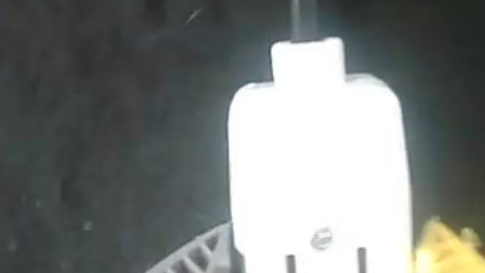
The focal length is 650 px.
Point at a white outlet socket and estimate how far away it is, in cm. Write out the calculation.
Location: (319, 206)
Edge pixels: (232, 100), (390, 88)
Size in pixels = sqrt((390 - 232)^2 + (100 - 88)^2) = 158 px
Physical size ≈ 2.7 cm
Distance = focal length * physical size / size in pixels = 650 * 2.7 / 158 = 11.1 cm
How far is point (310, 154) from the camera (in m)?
0.110
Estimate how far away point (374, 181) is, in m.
0.112
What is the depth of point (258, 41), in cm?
12.0
